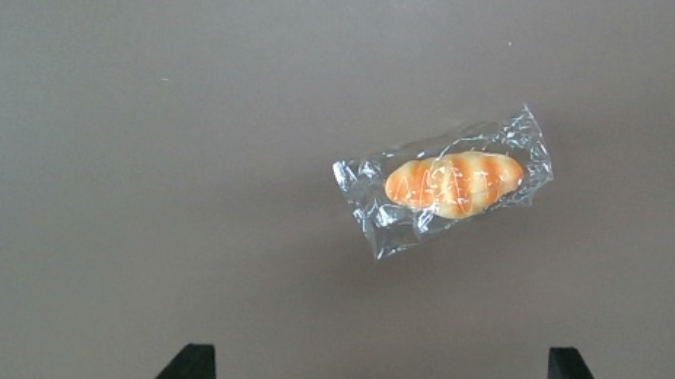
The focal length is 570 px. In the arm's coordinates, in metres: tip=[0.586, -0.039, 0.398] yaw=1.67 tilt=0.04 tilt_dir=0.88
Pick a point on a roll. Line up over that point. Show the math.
Roll: at (448, 184)
Spot straight below the gripper: (393, 120)
Offset right in the picture ≈ 0.052 m
Offset up in the picture ≈ -0.056 m
Picture right, in the arm's axes = (cos(yaw), sin(yaw)) = (cos(1.67), sin(1.67)) = (-0.099, 0.995)
Picture up, in the arm's axes = (-sin(yaw), cos(yaw)) = (-0.995, -0.099)
Move = offset right × picture right + offset up × picture up = 0.052 × (-0.099, 0.995) + (-0.056) × (-0.995, -0.099) = (0.051, 0.057) m
New position = tip + move = (0.586, -0.039) + (0.051, 0.057) = (0.637, 0.018) m
Length of the move = √(0.051² + 0.057²) = 0.076 m
Lined up before moving (within 0.02 m)? 0.076 ≥ 0.02, so no
